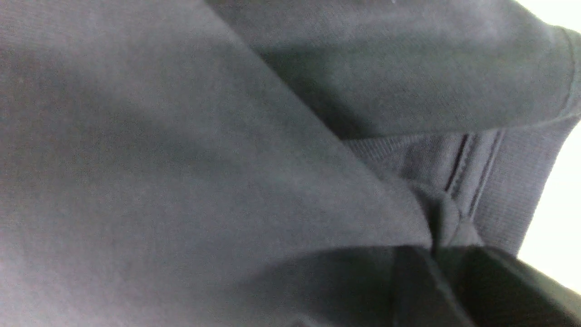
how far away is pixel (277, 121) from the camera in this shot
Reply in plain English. It's roughly 0.110 m from the lens.
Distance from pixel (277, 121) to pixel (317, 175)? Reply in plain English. Roughly 0.018 m.
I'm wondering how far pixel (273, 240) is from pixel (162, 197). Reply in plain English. It's about 0.032 m.
